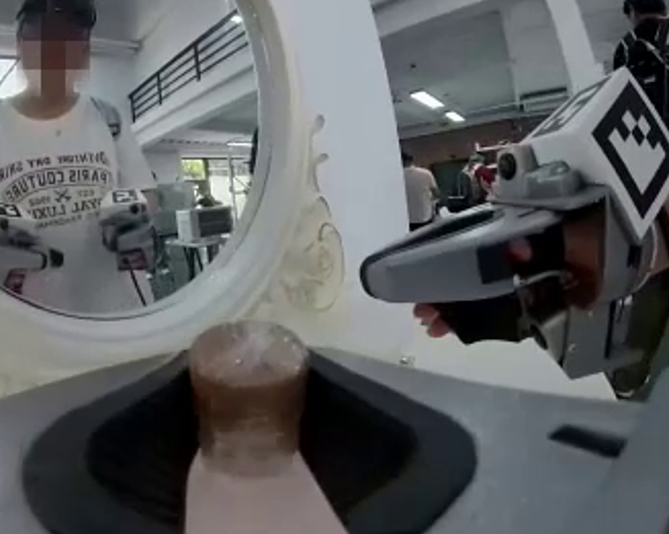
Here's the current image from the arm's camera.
Question: Find the small container. Give the pixel, then the depth in mm.
Answer: (x=252, y=395), 89 mm

